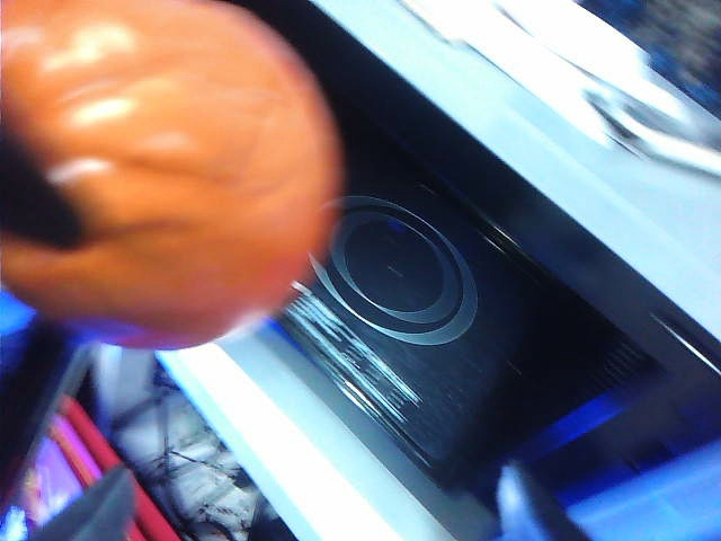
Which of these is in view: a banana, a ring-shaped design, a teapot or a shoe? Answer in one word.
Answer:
Design
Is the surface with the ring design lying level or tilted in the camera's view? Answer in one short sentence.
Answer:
It appears tilted, running diagonally across the view.
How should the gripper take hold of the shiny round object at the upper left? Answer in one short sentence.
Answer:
Close the fingers gently around its widest part, since its smooth, curved surface could slip.
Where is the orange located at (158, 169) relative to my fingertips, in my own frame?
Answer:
2.4cm to the left; 5.3cm up; 1.4cm forward
